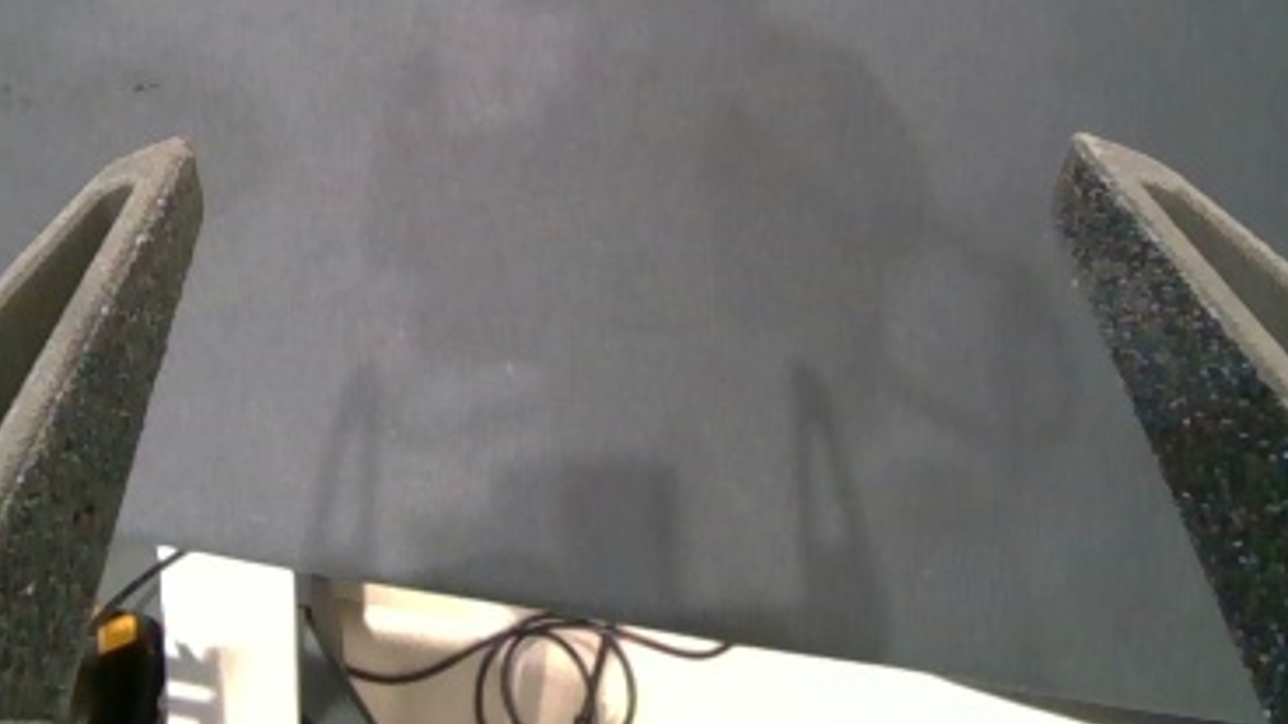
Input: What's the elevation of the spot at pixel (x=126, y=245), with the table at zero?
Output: Measured up from the table, the spot at pixel (x=126, y=245) is at 164 mm.
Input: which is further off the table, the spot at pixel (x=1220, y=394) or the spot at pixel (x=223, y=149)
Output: The one that's higher is the spot at pixel (x=1220, y=394).
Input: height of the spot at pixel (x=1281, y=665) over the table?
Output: The spot at pixel (x=1281, y=665) is 175 mm above the table.
